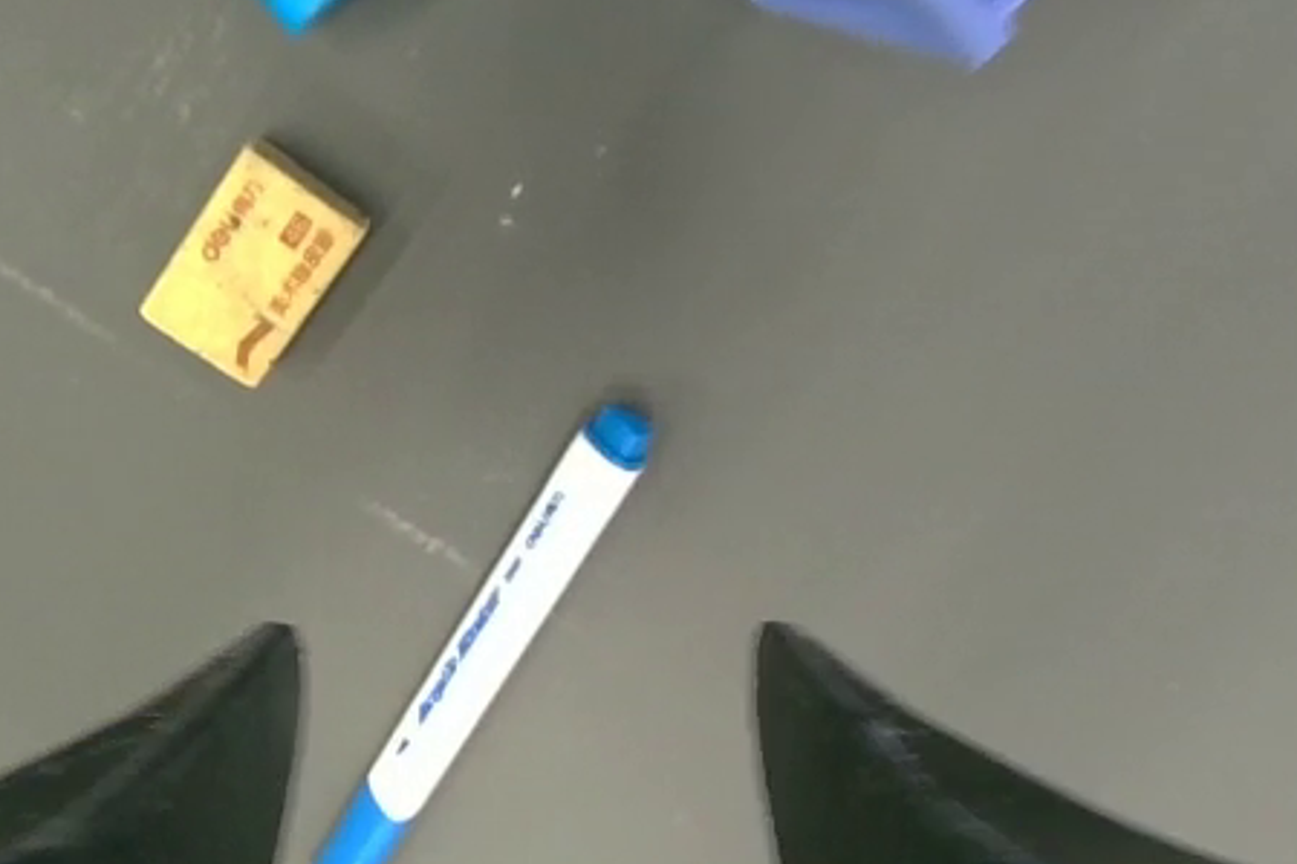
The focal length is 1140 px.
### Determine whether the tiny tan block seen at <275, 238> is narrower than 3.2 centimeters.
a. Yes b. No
a.

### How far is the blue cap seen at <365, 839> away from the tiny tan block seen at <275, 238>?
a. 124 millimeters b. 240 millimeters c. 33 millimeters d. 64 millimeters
a.

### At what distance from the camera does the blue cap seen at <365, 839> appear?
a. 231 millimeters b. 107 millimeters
a.

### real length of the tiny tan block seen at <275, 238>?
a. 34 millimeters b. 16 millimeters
a.

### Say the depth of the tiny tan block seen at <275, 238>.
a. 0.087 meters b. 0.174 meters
b.

